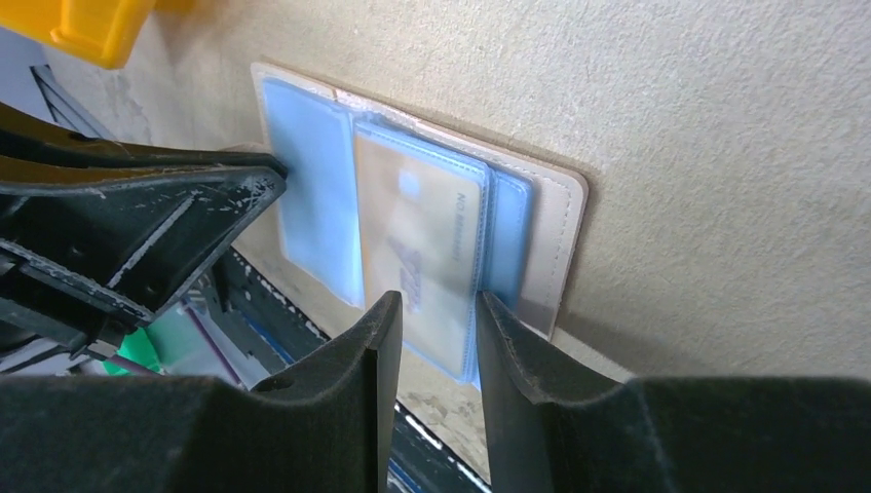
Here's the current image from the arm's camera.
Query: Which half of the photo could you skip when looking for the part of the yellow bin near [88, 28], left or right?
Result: right
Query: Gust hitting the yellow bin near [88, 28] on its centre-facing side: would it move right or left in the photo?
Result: left
